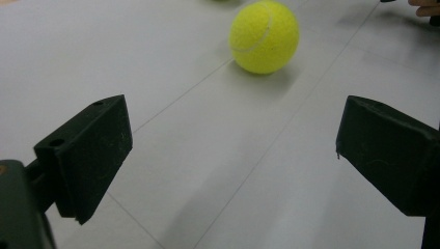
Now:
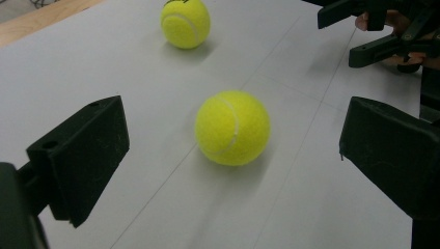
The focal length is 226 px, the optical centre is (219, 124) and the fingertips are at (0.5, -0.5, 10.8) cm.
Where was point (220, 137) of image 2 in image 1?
[254, 30]
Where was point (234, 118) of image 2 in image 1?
[268, 13]
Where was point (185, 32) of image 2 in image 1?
out of view
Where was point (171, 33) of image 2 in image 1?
out of view
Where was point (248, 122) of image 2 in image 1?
[281, 18]
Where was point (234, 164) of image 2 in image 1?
[263, 71]
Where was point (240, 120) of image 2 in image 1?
[273, 15]
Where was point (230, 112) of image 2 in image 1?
[265, 9]
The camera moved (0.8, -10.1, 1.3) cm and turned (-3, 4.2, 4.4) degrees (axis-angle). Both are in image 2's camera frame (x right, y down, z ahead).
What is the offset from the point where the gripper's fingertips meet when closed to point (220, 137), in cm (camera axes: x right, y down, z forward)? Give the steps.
Same point in image 1: (254, 30)
Lens distortion: small
Without the rotation = (254, 30) rotated by (3, -4.2, -4.4) degrees = (230, 15)
Shift in y = 15 − 137 = -122 px
Pixels from centre = 15 − 124 = -109 px
Depth = (focal length × move down − pixels from centre × move ahead) / shift = (226 × (-10.1) − (-109) × 1.3) / (-122) = (-2282.6 − (-141.7)) / (-122) = -2140.9 / (-122) = 17.5 cm
Right of the camera = (x − centre x) × depth / focal length = (220 − 219) × 17.5 / 226 = 0.1 cm
Down from the camera = (y − centre y) × depth / focal length = (137 − 124) × 17.5 / 226 = 1.0 cm
From the fingertips = (right, down, depth) − fingertips = (0.1, 1.0, 17.5) − (0.5, -0.5, 10.8) = (-0.4, 1.5, 6.7) cm
Between the fingers? no
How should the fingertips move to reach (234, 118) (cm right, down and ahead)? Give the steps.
Same point in image 1: (268, 13)
Lens distortion: small
Without the rotation = (268, 13) rotated by (3, -4.2, -4.4) degrees = (243, -4)
Shift in y = -4 − 118 = -122 px
Pixels from centre = -4 − 124 = -128 px
Depth = (focal length × move down − pixels from centre × move ahead) / shift = (226 × (-10.1) − (-128) × 1.3) / (-122) = (-2282.6 − (-166.4)) / (-122) = -2116.2 / (-122) = 17.3 cm
Right of the camera = (x − centre x) × depth / focal length = (234 − 219) × 17.3 / 226 = 1.1 cm
Down from the camera = (y − centre y) × depth / focal length = (118 − 124) × 17.3 / 226 = -0.5 cm
From the fingertips = (right, down, depth) − fingertips = (1.1, -0.5, 17.3) − (0.5, -0.5, 10.8) = (0.6, 0.0, 6.5) cm
Between the fingers? no
